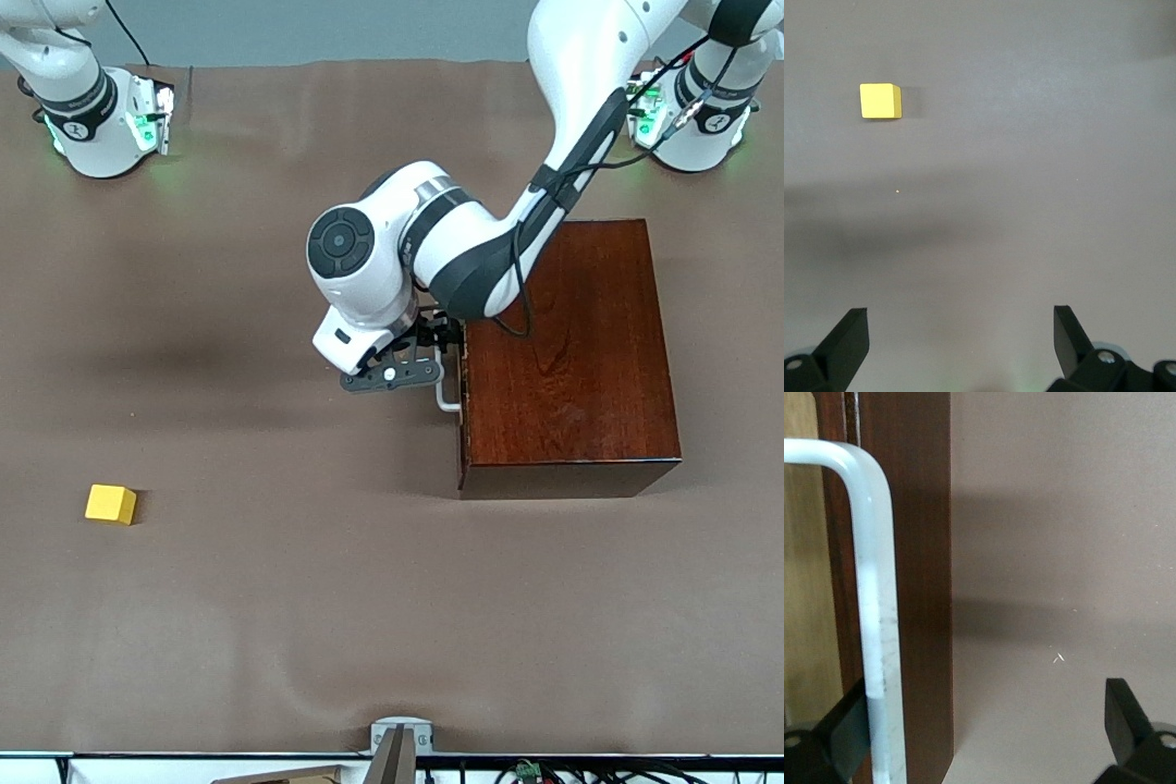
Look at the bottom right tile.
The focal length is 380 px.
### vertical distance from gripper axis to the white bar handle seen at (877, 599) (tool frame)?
Up by 5.2 centimeters

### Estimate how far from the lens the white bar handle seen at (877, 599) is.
Roughly 12.0 centimeters

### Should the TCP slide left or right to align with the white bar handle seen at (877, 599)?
Left

